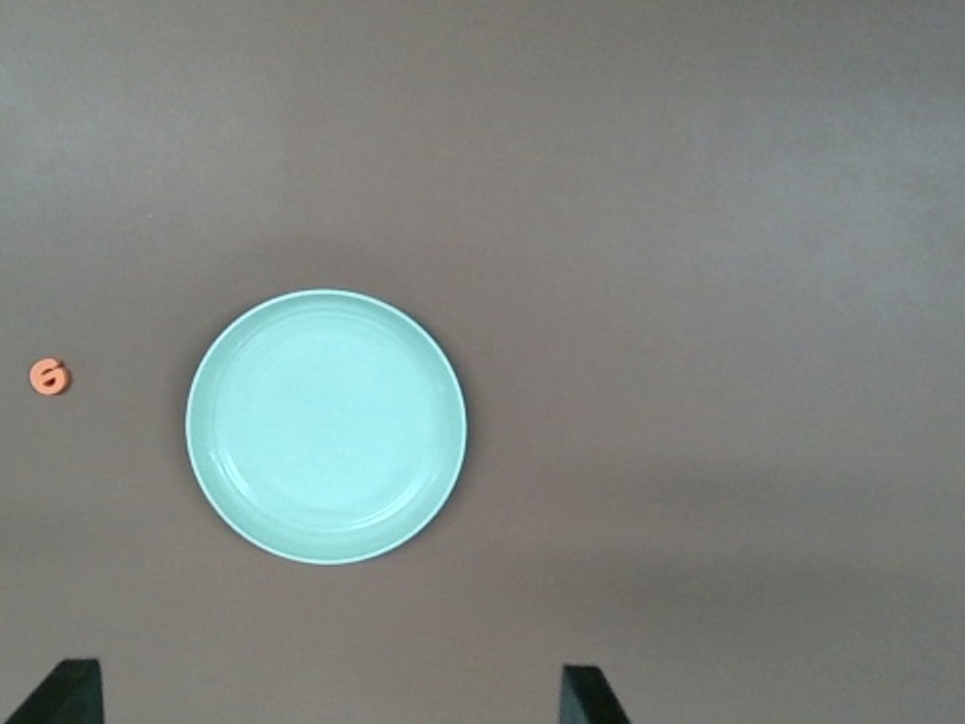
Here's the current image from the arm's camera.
Measure how far the blue plate at 325,400 sits above or below the gripper's centerline in the wrist view. 0.011 m up
What is the forward (approach-axis) distance from the jaw tips to the blue plate at 325,400? approx. 0.410 m
left or right of the jaws: the blue plate at 325,400 left
